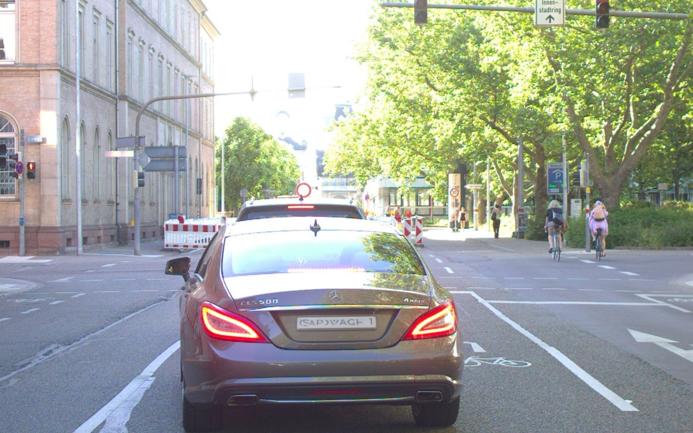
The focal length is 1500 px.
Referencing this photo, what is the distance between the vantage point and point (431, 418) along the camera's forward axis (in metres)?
9.99

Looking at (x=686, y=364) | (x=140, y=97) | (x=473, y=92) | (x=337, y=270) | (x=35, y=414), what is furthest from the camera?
(x=473, y=92)

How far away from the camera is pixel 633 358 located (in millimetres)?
15337

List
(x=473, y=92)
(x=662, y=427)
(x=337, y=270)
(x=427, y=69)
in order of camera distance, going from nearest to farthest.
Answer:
(x=337, y=270) < (x=662, y=427) < (x=473, y=92) < (x=427, y=69)

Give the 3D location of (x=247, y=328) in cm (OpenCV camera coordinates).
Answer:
(-59, 66, 897)

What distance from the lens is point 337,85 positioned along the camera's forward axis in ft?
168

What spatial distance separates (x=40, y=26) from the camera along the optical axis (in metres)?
47.9

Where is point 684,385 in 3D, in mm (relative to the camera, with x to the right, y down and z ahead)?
(2955, 1472, 13130)

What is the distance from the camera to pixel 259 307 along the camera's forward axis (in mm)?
9190

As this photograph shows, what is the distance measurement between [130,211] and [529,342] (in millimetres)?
44454

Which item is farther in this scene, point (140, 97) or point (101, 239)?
point (140, 97)

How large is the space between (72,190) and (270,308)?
39.7 metres

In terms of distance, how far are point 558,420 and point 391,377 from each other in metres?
2.09

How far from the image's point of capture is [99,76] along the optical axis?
5351cm

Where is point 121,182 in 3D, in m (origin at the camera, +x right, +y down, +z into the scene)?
(-8.67, -1.29, 58.00)

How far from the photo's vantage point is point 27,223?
4804 cm

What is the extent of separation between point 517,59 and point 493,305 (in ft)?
125

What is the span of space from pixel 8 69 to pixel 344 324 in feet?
133

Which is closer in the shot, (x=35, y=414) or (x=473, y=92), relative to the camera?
(x=35, y=414)

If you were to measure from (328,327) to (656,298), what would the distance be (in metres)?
17.6

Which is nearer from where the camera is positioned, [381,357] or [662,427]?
[381,357]

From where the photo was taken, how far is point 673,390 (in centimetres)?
1267

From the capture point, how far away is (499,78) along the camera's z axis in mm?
68570
